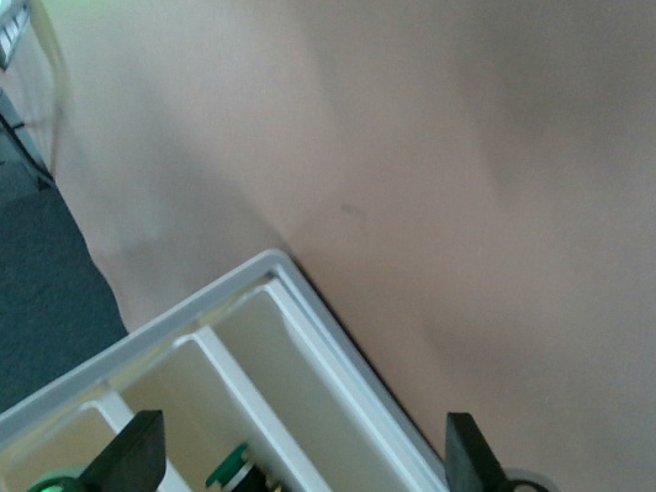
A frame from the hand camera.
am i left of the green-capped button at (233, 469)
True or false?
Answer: False.
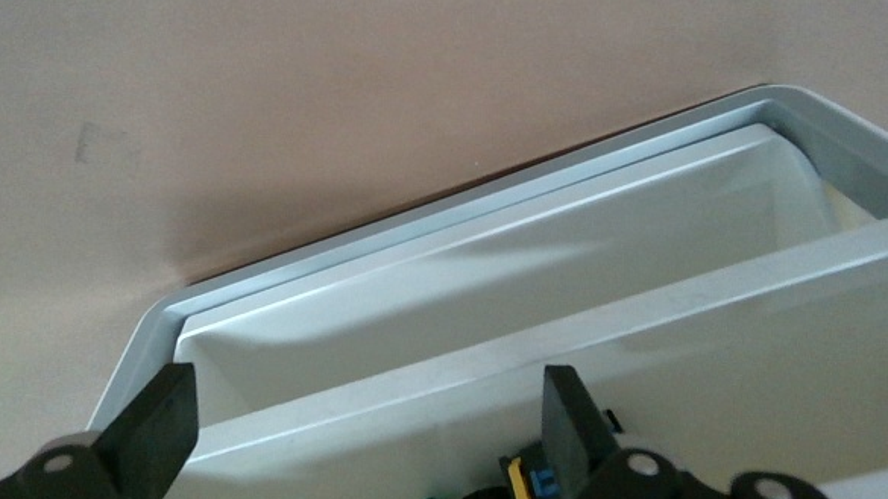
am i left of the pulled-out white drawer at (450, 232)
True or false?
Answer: True.
